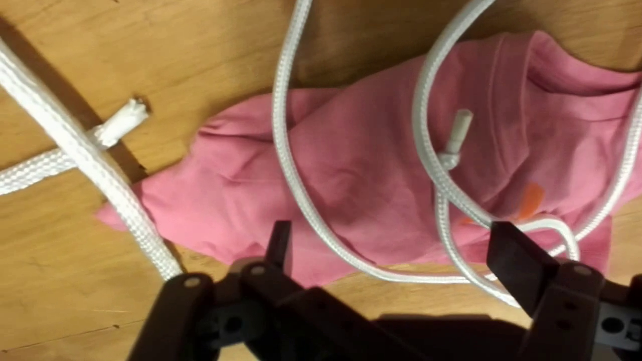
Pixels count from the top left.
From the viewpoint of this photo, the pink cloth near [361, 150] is 195 mm away.
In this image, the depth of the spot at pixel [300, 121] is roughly 198 mm.
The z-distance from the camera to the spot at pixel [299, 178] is 199 mm.
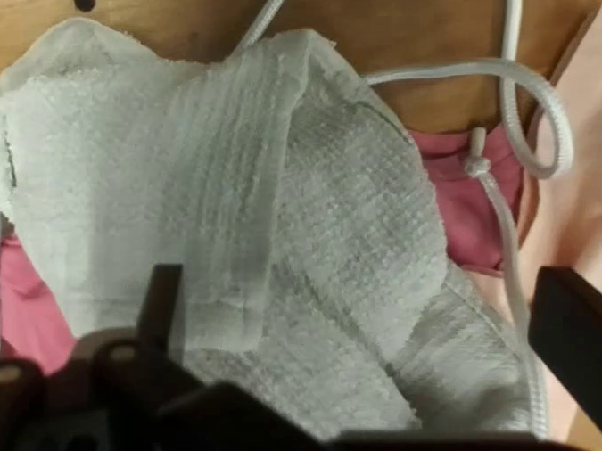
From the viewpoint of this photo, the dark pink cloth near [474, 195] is 324 mm away.
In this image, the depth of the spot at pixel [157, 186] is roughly 209 mm.
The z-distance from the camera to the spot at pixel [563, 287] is 153 mm.
